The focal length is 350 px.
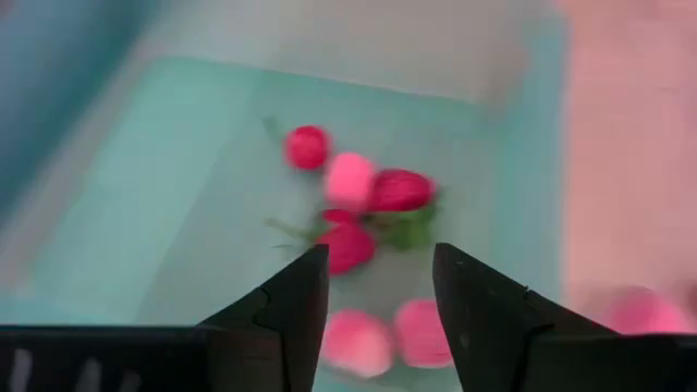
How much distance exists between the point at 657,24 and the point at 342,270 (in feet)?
0.87

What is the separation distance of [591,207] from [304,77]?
185 millimetres

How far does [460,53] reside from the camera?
231 mm

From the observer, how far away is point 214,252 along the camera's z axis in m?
0.18

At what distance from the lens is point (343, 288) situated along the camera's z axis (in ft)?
0.57

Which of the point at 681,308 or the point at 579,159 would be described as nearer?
the point at 681,308

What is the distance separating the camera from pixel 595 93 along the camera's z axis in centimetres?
21.6

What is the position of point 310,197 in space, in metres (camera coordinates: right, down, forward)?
(-0.023, -0.001, 0.195)

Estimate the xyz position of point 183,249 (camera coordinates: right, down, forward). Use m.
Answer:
(-0.089, 0.027, 0.185)

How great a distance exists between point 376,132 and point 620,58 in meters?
0.17

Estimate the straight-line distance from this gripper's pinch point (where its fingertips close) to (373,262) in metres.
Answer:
0.07

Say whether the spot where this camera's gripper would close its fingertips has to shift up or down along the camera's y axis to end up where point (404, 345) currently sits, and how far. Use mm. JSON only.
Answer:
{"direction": "down", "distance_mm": 41}

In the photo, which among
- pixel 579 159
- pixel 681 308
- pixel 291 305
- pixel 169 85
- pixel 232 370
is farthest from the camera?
pixel 169 85

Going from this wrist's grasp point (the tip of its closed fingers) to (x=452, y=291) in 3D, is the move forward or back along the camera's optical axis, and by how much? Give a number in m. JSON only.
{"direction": "back", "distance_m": 0.021}

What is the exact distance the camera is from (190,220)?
0.629ft

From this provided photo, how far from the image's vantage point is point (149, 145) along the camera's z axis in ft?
0.70

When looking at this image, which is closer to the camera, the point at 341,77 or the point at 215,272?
the point at 215,272

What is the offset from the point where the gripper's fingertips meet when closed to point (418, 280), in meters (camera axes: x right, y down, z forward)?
(0.023, 0.021, 0.066)

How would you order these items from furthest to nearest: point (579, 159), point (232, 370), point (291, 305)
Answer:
point (579, 159) → point (291, 305) → point (232, 370)

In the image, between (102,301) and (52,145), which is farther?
(52,145)

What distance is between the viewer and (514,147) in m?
0.20

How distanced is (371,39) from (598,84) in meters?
0.15

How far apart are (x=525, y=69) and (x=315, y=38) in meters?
0.14

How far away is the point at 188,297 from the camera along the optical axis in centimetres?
17.5

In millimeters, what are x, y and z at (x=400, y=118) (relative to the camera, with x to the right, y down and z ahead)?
(29, -49, 214)

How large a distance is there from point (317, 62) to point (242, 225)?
0.12 meters

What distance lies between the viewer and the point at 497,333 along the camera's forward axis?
2.68 inches
